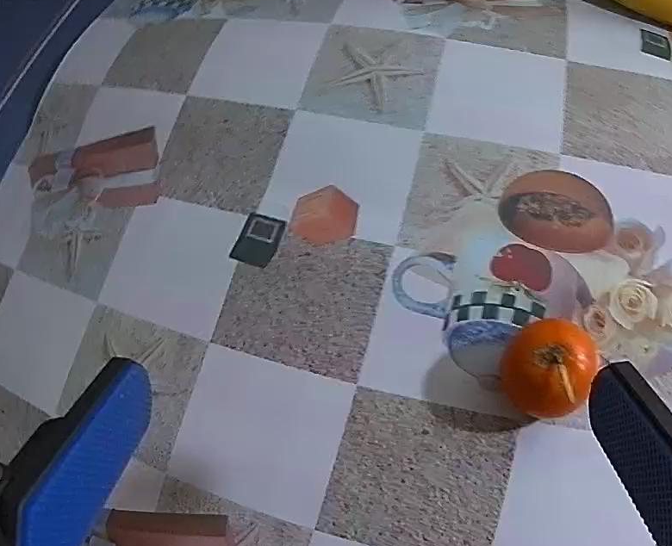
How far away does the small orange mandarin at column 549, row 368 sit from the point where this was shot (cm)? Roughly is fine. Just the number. 17
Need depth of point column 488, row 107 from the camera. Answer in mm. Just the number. 243
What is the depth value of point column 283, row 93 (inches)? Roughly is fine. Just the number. 10
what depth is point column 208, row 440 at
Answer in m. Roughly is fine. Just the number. 0.21
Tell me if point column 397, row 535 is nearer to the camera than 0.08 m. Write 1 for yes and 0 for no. 0
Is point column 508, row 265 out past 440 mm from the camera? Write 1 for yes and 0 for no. 0
